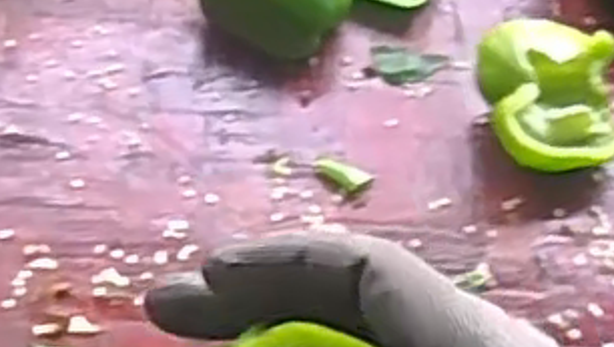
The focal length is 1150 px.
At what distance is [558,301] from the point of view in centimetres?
51.2

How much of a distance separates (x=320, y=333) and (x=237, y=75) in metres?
0.318

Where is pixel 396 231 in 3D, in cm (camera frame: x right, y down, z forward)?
(4.1, 2.6, 52.9)

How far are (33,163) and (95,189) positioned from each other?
0.110 ft

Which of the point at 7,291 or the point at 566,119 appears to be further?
the point at 566,119

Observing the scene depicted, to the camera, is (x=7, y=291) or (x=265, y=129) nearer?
(x=7, y=291)

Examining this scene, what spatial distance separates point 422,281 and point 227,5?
328 mm

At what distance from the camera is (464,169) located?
555 millimetres

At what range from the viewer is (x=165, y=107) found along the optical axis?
57.1 cm

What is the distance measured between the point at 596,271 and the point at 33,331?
249 mm

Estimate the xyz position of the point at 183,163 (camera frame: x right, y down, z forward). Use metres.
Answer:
(-0.059, -0.005, 0.548)

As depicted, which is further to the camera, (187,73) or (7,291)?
(187,73)

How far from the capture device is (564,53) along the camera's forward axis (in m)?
0.558

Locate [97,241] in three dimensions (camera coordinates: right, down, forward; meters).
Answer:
(-0.094, 0.030, 0.517)

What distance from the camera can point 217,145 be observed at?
55.5cm

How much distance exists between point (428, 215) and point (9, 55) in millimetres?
229

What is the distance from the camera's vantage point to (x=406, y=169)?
552mm

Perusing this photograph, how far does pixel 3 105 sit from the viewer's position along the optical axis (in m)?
0.562

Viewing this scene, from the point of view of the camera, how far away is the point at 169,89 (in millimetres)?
579

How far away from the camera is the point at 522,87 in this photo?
53.9cm

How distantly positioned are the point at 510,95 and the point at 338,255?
26.7 cm
